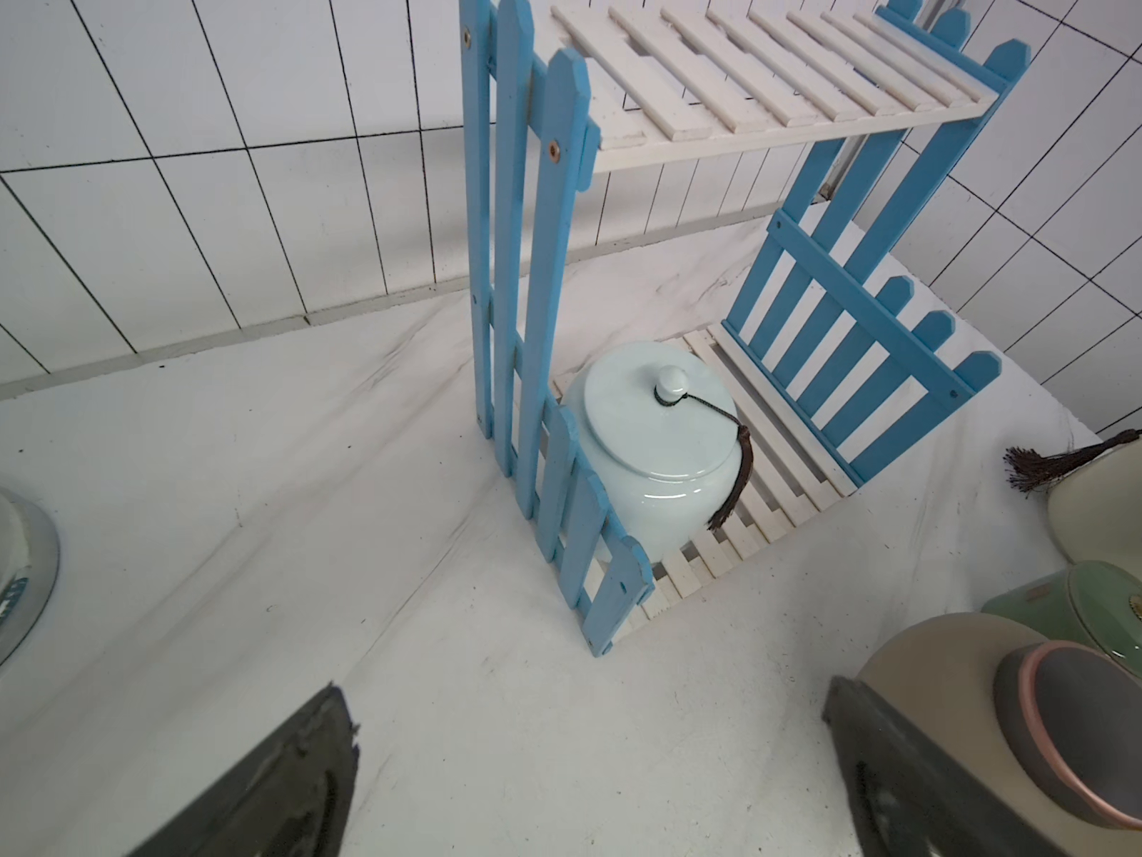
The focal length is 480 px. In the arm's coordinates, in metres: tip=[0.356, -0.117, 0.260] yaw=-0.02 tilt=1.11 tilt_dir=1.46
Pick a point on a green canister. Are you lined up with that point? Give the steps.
Green canister: at (1093, 605)
Going straight down, the gripper lands at: (503, 772)
Offset right in the image ≈ 0.395 m
Offset up in the image ≈ 0.089 m
Image right, in the arm's axes = (cos(yaw), sin(yaw)) = (cos(-0.02), sin(-0.02)) = (1.000, -0.020)
Image up, in the arm's axes = (-sin(yaw), cos(yaw)) = (0.020, 1.000)
Move = offset right * image right + offset up * image up = 0.395 * (1.000, -0.020) + 0.089 * (0.020, 1.000) = (0.397, 0.081) m
Goal = tip + move = (0.356, -0.117) + (0.397, 0.081) = (0.753, -0.036) m
Distance to move = sqrt(0.397^2 + 0.081^2) = 0.405 m
Lined up (within 0.02 m)? 0.405 >= 0.02, so no
